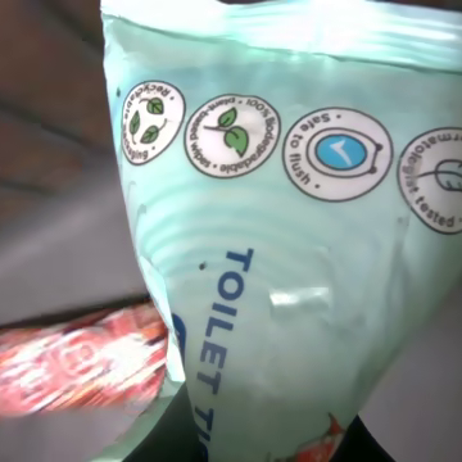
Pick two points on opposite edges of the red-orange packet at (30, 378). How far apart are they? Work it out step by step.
Physical size ≈ 3.9 cm
Edge pixels: (24, 329), (35, 413)
Apparent size = √((35 - 24)² + (413 - 329)²) = 85 px
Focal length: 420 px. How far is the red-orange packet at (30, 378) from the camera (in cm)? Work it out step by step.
Distance from the camera = focal length × physical size / apparent size = 420 × 3.9 / 85 = 19.3 cm
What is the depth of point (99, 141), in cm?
17.2
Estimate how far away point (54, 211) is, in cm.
19.8
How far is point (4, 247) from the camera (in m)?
0.205
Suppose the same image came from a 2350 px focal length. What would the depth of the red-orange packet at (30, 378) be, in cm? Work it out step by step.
Distance from the camera = focal length × physical size / apparent size = 2350 × 3.9 / 85 = 107.8 cm
